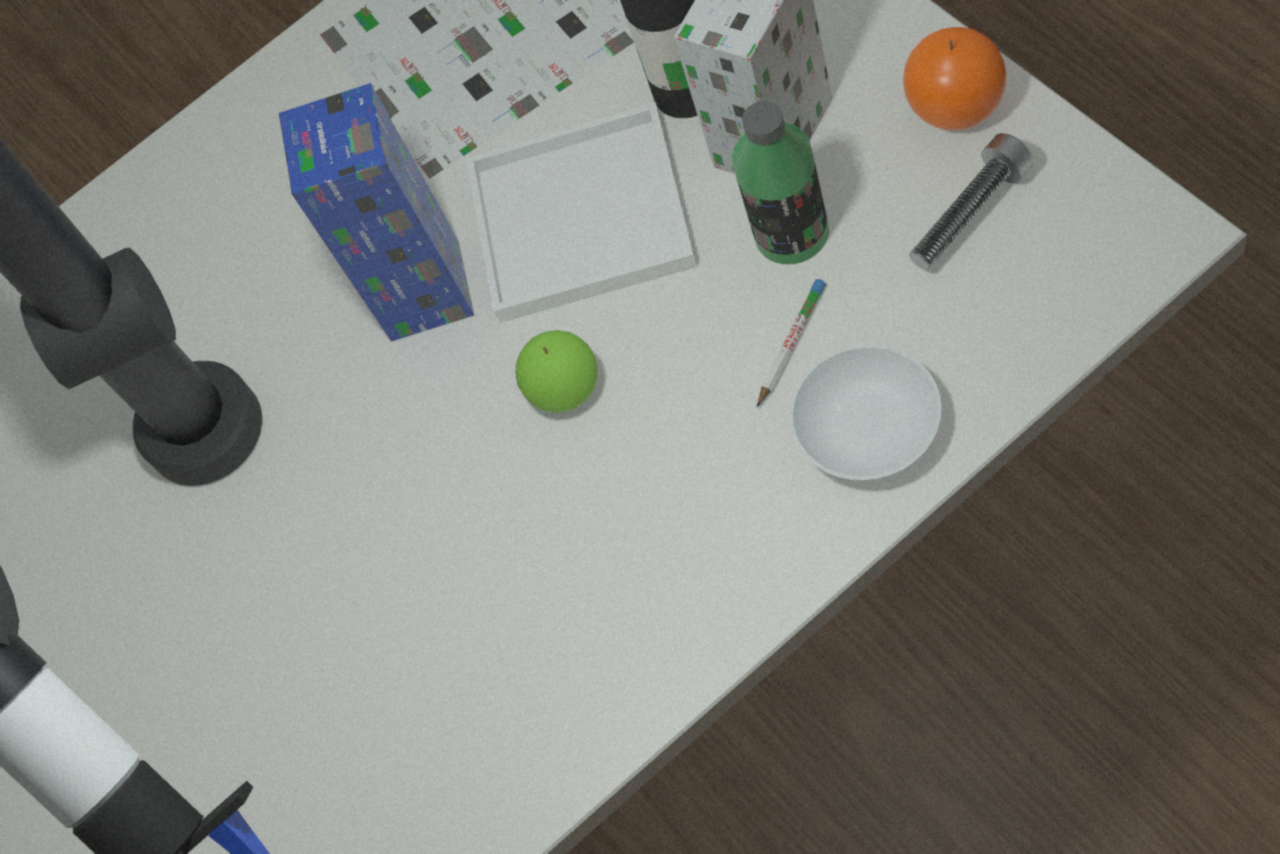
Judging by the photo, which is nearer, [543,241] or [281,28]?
[543,241]

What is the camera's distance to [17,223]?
1.202m

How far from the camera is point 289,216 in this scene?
158.3 cm

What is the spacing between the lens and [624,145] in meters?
1.537

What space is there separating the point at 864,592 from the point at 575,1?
797 millimetres

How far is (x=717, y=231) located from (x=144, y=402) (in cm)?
47.0

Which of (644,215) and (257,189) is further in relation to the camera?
(257,189)

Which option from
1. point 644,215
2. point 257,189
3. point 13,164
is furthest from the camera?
point 257,189

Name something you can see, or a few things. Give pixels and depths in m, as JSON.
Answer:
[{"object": "bolt", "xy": [996, 170], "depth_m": 1.419}]

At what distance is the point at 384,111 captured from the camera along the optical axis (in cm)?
136.3

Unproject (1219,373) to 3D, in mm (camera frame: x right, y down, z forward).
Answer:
(671, -62, 2116)

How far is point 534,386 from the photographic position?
1.395 metres

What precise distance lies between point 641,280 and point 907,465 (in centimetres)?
28.3

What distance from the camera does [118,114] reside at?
2.663m

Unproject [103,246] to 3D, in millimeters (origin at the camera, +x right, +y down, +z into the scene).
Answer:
(-473, -159, 1612)

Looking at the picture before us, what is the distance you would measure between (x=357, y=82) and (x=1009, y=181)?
58.8cm

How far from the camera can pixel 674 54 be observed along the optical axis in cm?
146.5

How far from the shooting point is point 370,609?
1.394 meters
